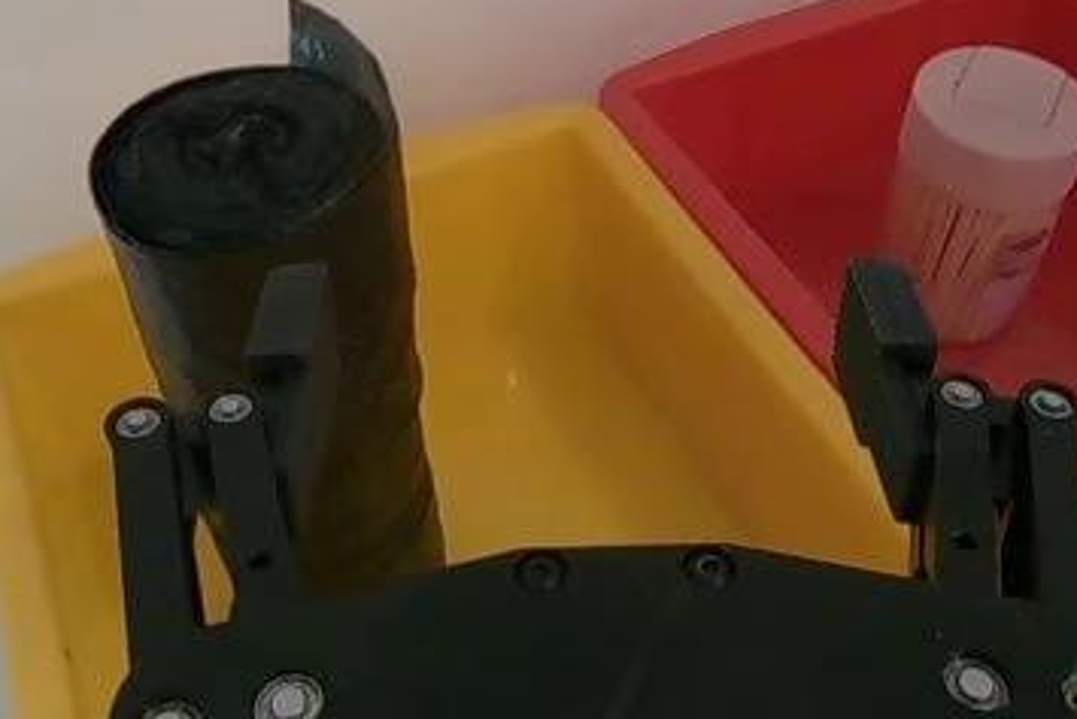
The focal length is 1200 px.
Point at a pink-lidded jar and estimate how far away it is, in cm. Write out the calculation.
Location: (999, 125)
Opposite edges: (899, 163), (1055, 223)
Apparent size = sqrt((1055 - 899)**2 + (223 - 163)**2) = 167 px
Actual size ~ 4.8 cm
Depth = focal length * actual size / apparent size = 1200 * 4.8 / 167 = 34.5 cm
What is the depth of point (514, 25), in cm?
40.6
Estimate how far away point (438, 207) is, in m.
0.352
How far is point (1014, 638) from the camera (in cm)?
10.6
